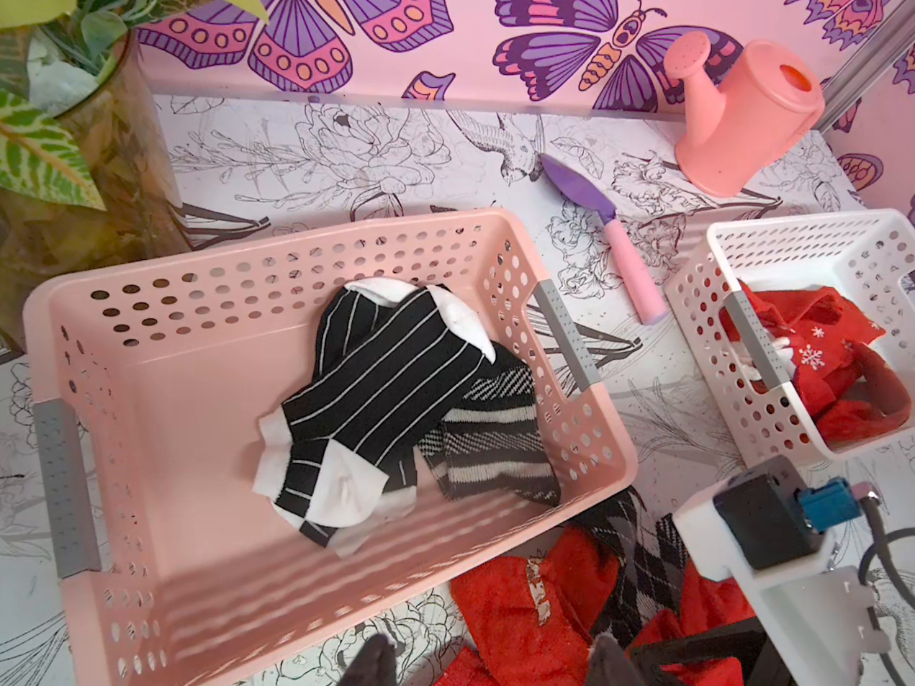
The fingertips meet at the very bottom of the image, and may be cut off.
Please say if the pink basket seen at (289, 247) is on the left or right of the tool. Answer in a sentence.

To grasp the pink basket seen at (289, 247), the jaws have to slide left.

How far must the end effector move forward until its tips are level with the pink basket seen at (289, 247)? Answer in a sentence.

To be level with the pink basket seen at (289, 247), the gripper must still advance 24.9 cm.

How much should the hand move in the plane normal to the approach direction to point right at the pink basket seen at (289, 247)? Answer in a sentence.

To center the pink basket seen at (289, 247) on the tool axis, the gripper moves 12.9 cm to the left and 2.4 cm up.

